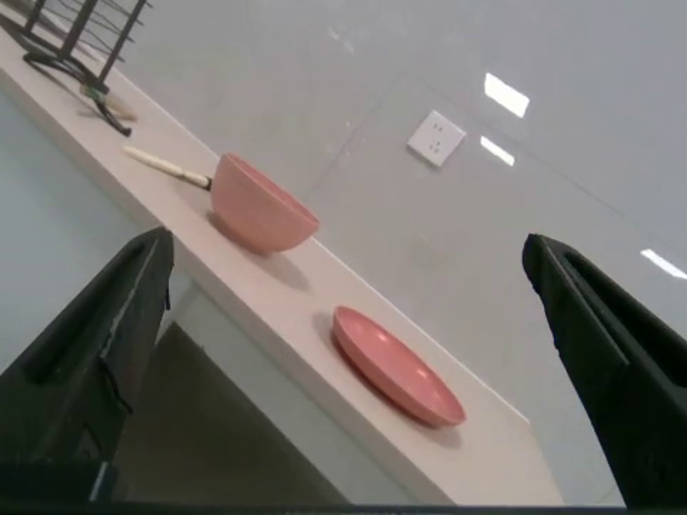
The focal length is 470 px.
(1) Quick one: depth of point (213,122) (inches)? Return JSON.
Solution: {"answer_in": 43}
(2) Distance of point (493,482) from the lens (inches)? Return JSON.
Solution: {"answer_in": 18}
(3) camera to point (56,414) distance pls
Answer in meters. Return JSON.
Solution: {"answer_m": 0.07}
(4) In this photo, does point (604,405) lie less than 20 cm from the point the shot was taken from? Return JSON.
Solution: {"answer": true}
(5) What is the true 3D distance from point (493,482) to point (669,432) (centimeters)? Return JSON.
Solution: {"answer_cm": 43}
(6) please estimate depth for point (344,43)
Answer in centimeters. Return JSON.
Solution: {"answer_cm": 103}
